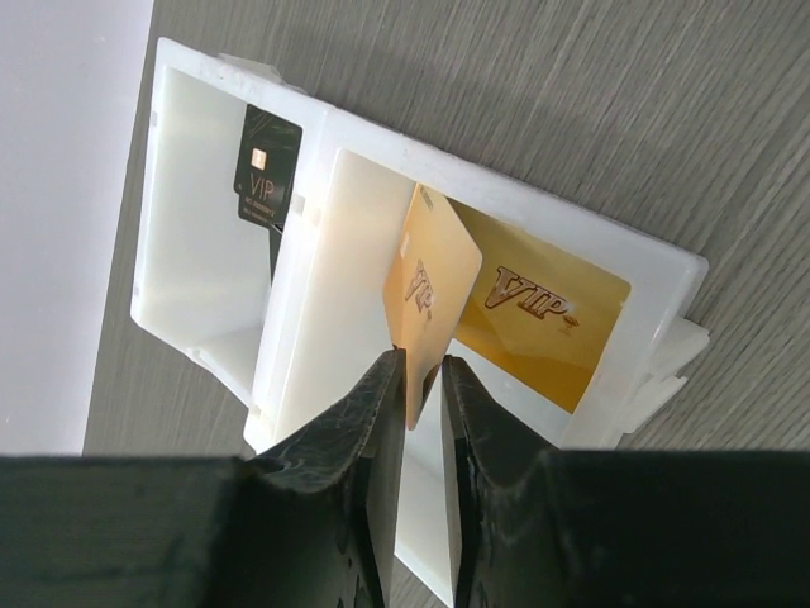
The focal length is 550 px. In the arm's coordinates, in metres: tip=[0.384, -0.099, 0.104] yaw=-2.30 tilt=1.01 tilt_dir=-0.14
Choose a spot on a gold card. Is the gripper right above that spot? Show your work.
Gold card: pixel (547, 298)
Spot straight below the gripper: (427, 365)
Offset right in the image ≈ 0.012 m
Offset up in the image ≈ 0.016 m
Image right, in the arm's axes = (cos(yaw), sin(yaw)) = (cos(-2.30), sin(-2.30)) = (-0.666, -0.746)
Image up, in the arm's axes = (-sin(yaw), cos(yaw)) = (0.746, -0.666)
Move = offset right · image right + offset up · image up = 0.012 · (-0.666, -0.746) + 0.016 · (0.746, -0.666) = (0.004, -0.020) m
Target = tip + move = (0.384, -0.099) + (0.004, -0.020) = (0.388, -0.119) m
Distance to move = √(0.004² + (-0.020)²) = 0.02040 m
Lined up (within 0.02 m)? 0.02040 ≥ 0.02, so no
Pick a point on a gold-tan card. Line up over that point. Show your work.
Gold-tan card: pixel (439, 259)
Spot straight below the gripper: (427, 365)
Offset right in the image ≈ -0.003 m
Offset up in the image ≈ 0.029 m
Image right, in the arm's axes = (cos(yaw), sin(yaw)) = (cos(-2.30), sin(-2.30)) = (-0.666, -0.746)
Image up, in the arm's axes = (-sin(yaw), cos(yaw)) = (0.746, -0.666)
Move = offset right · image right + offset up · image up = -0.003 · (-0.666, -0.746) + 0.029 · (0.746, -0.666) = (0.024, -0.017) m
Target = tip + move = (0.384, -0.099) + (0.024, -0.017) = (0.408, -0.116) m
Distance to move = √(0.024² + (-0.017)²) = 0.029 m
Lined up before moving (within 0.02 m)? 0.029 ≥ 0.02, so no
